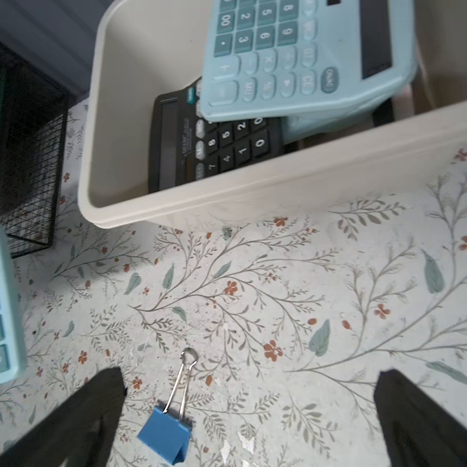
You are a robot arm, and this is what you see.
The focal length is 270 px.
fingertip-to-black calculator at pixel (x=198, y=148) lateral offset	left by 0.053 meters
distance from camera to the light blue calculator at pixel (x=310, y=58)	0.193 meters
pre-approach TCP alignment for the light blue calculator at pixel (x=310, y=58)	right by 0.040 meters / up by 0.104 meters
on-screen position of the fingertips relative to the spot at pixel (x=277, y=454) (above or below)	above
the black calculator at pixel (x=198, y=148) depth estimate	0.253 meters
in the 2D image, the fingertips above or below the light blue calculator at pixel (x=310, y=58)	below
